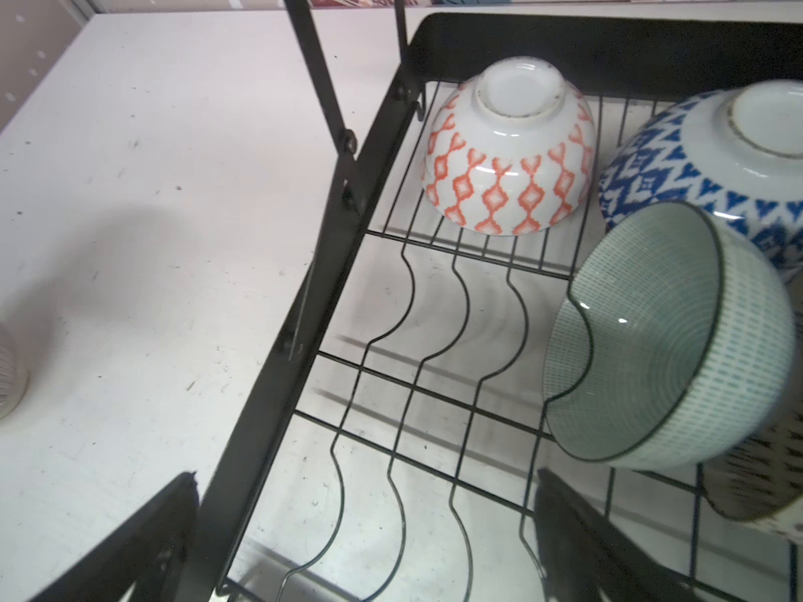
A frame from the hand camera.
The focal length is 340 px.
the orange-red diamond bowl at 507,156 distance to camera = 19.5 cm
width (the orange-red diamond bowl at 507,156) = 10.0 cm
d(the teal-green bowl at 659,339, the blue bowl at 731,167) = 8.6 cm
